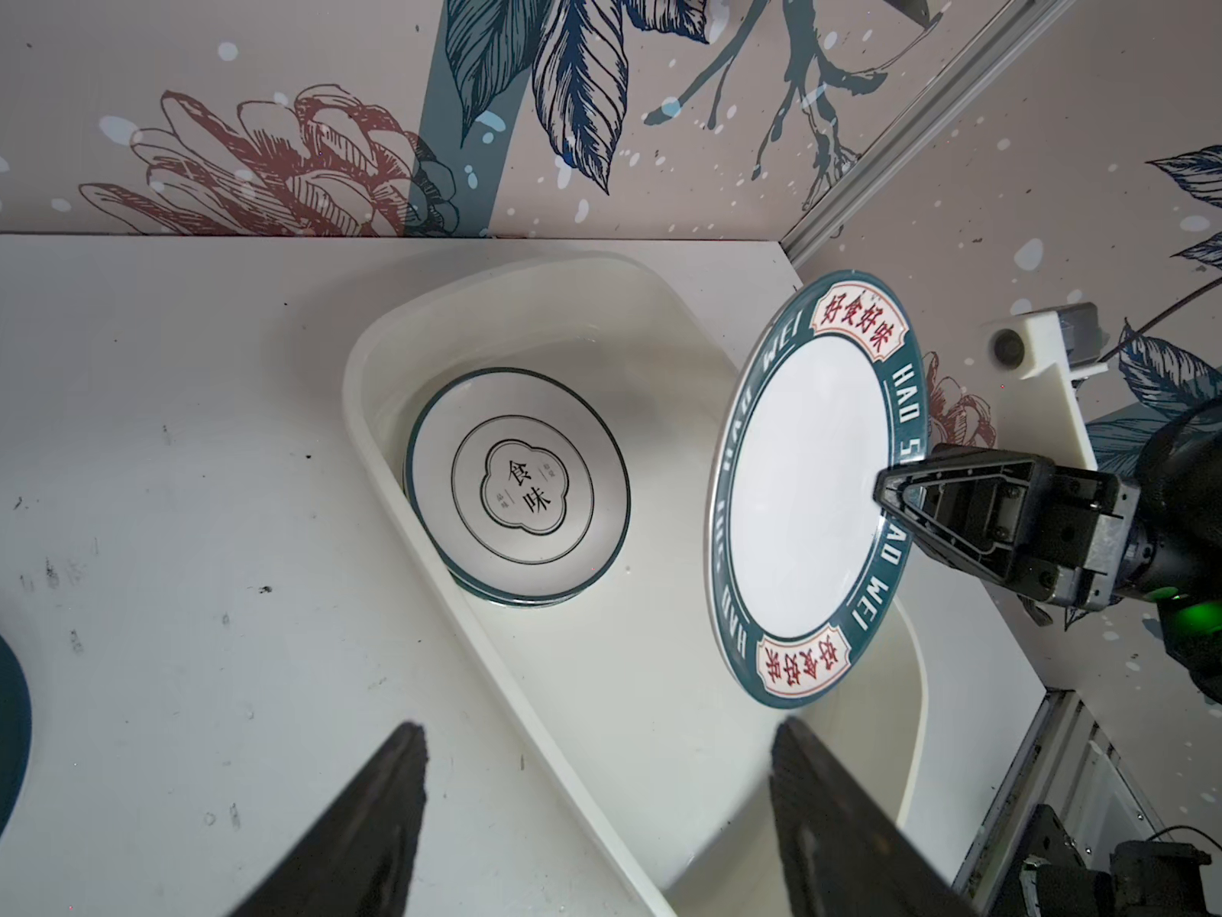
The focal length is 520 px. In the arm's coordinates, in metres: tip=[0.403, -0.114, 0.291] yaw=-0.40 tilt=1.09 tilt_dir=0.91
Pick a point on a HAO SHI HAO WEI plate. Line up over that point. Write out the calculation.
HAO SHI HAO WEI plate: at (827, 415)
Spot straight below the gripper: (377, 780)
Gap right in the image: about 0.141 m
Gap up in the image: about 0.134 m
Image right, in the arm's axes = (cos(yaw), sin(yaw)) = (cos(-0.40), sin(-0.40)) = (0.921, -0.389)
Image up, in the arm's axes = (-sin(yaw), cos(yaw)) = (0.389, 0.921)
Move = gap right * image right + gap up * image up = 0.141 * (0.921, -0.389) + 0.134 * (0.389, 0.921) = (0.182, 0.069) m
Target = tip + move = (0.403, -0.114) + (0.182, 0.069) = (0.585, -0.045) m
Distance to move = sqrt(0.182^2 + 0.069^2) = 0.195 m
Already lined up (within 0.02 m)? 0.195 >= 0.02, so no
